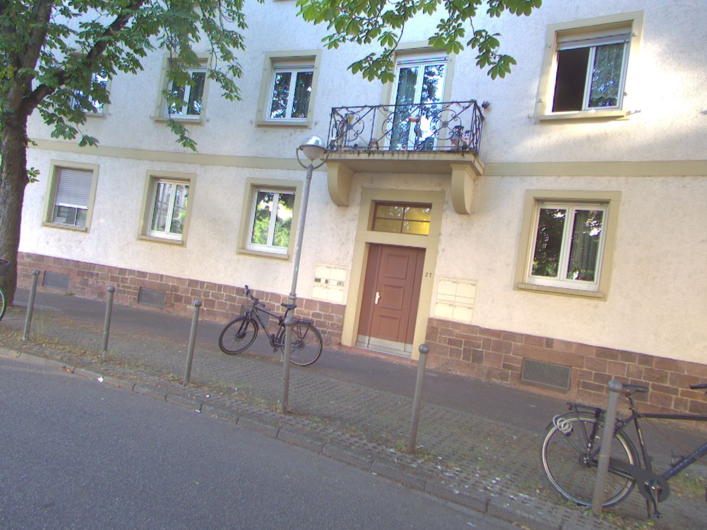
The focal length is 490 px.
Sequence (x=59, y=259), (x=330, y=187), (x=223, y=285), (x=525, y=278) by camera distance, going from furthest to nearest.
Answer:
1. (x=59, y=259)
2. (x=223, y=285)
3. (x=330, y=187)
4. (x=525, y=278)

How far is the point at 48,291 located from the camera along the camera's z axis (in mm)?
12607

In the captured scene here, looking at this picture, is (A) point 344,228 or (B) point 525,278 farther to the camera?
(A) point 344,228

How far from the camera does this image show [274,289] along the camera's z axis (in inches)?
442

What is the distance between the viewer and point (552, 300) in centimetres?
887

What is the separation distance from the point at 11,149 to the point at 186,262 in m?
4.39

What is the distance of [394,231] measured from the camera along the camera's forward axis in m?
12.2

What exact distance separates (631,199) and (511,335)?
2.94 meters

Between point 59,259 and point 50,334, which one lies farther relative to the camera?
point 59,259

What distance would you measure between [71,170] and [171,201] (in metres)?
3.27

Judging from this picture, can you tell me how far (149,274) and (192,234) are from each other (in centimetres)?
155

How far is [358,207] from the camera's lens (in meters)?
10.7

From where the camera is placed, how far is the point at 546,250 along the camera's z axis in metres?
13.6

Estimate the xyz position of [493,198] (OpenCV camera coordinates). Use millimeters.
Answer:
(2668, -1214, 9532)

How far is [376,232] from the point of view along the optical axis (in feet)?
34.4

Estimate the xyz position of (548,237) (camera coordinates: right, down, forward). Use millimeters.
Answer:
(5269, -709, 13628)

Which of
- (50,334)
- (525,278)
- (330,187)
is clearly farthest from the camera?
(330,187)

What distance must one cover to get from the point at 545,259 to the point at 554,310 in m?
5.16

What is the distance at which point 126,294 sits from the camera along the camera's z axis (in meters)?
12.3

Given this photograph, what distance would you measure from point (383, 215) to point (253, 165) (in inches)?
131

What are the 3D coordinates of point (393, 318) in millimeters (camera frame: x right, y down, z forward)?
(839, 1094, 10389)

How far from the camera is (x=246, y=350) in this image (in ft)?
26.8

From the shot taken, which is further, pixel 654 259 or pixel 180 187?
pixel 180 187
